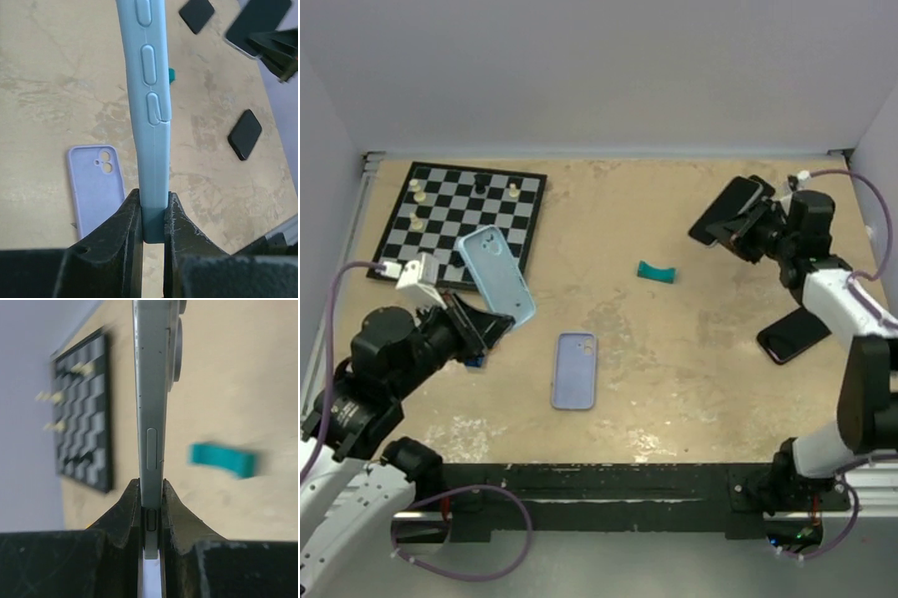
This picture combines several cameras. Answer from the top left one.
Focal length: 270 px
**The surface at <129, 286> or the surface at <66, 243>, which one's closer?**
Of the surface at <66, 243> and the surface at <129, 286>, the camera is closer to the surface at <129, 286>.

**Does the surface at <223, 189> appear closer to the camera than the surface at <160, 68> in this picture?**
No

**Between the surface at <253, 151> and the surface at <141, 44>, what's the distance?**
From the surface at <253, 151> to the surface at <141, 44> it is 652 mm.

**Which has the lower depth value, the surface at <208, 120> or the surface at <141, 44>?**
Of the surface at <208, 120> and the surface at <141, 44>, the camera is closer to the surface at <141, 44>.

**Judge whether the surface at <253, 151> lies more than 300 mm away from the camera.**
Yes

